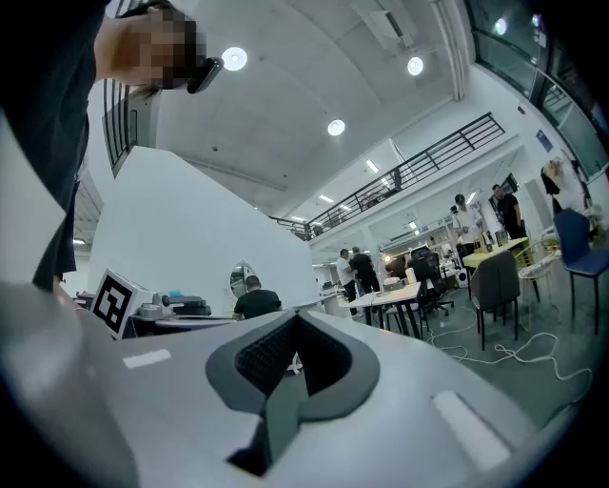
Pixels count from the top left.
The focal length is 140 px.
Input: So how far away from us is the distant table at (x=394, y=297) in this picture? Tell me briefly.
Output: Roughly 3.4 ft.
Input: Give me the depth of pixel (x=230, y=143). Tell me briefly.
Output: Somewhere near 14.1 ft.
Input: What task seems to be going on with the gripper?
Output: No clear task is visible, as the gripper isn't holding anything while a person stands close by.
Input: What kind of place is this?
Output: It's a large indoor workspace with a high ceiling, tables, chairs and an upper level with a railing.
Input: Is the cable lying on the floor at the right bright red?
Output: No, it's white.
